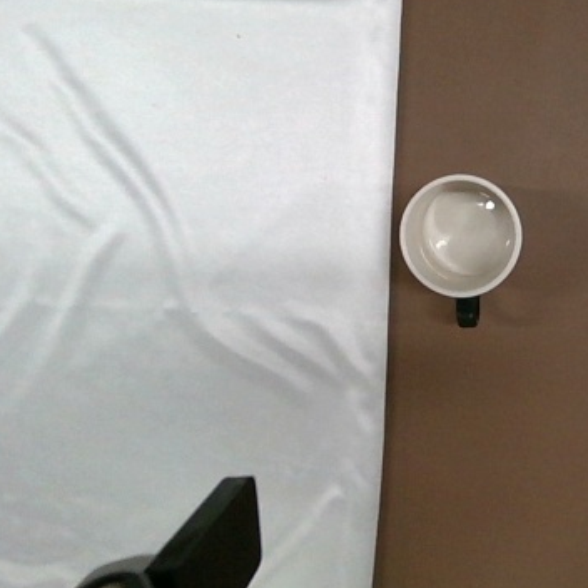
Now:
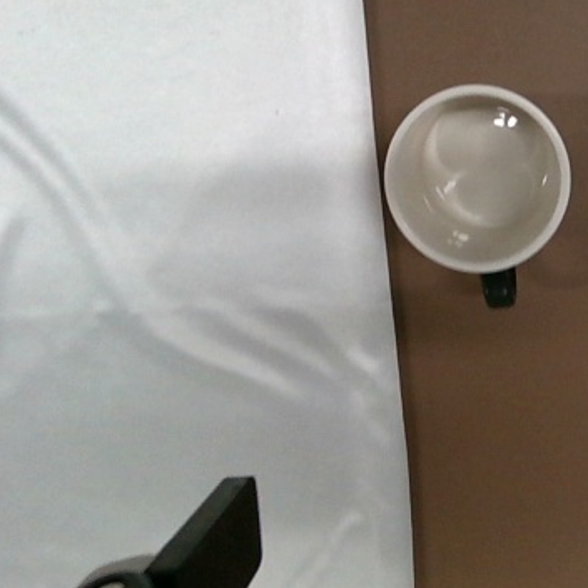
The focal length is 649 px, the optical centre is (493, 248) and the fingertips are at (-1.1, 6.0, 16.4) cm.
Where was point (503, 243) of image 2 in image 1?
[473, 284]
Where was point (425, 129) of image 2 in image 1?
[428, 201]
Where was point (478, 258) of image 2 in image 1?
[455, 288]
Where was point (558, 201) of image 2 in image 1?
[512, 255]
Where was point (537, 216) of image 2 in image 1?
[498, 267]
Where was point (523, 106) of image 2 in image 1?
[497, 193]
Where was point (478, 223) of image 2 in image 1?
[457, 269]
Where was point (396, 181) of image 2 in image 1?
[406, 234]
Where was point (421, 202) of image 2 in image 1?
[419, 253]
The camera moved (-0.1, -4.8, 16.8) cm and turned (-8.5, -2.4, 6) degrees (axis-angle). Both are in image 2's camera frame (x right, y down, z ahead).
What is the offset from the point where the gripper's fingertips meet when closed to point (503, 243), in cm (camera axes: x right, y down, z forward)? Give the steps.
Match in image 1: (473, 284)
Lens distortion: small
Without the rotation = (473, 284) rotated by (8.5, 2.4, -6) degrees = (499, 188)
Parallax in y = 188 - 243 = -55 px
Pixels from centre = 188 - 248 = -60 px
Depth = (focal length * move down - pixels from centre * move ahead) / parallax = (649 * (-4.8) - (-60) * 16.8) / (-55) = (-3115.2 - (-1008)) / (-55) = -2107.2 / (-55) = 38.3 cm
Right of the camera = (x - centre x) * depth / focal length = (503 - 493) * 38.3 / 649 = 0.6 cm
Down from the camera = (y - centre y) * depth / focal length = (243 - 248) * 38.3 / 649 = -0.3 cm
Offset = (right, down, depth) - fingertips = (0.6, -0.3, 38.3) - (-1.1, 6.0, 16.4) = (1.7, -6.3, 21.9) cm
Is that point where the fingertips would close? no
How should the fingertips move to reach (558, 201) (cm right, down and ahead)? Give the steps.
Match in image 1: (512, 255)
Lens distortion: small
Without the rotation = (512, 255) rotated by (8.5, 2.4, -6) degrees = (535, 155)
Parallax in y = 155 - 201 = -46 px
Pixels from centre = 155 - 248 = -93 px
Depth = (focal length * move down - pixels from centre * move ahead) / parallax = (649 * (-4.8) - (-93) * 16.8) / (-46) = (-3115.2 - (-1562.4)) / (-46) = -1552.8 / (-46) = 33.8 cm
Right of the camera = (x - centre x) * depth / focal length = (558 - 493) * 33.8 / 649 = 3.4 cm
Down from the camera = (y - centre y) * depth / focal length = (201 - 248) * 33.8 / 649 = -2.4 cm
Offset = (right, down, depth) - fingertips = (3.4, -2.4, 33.8) - (-1.1, 6.0, 16.4) = (4.5, -8.4, 17.4) cm
Is that point where the fingertips would close? no
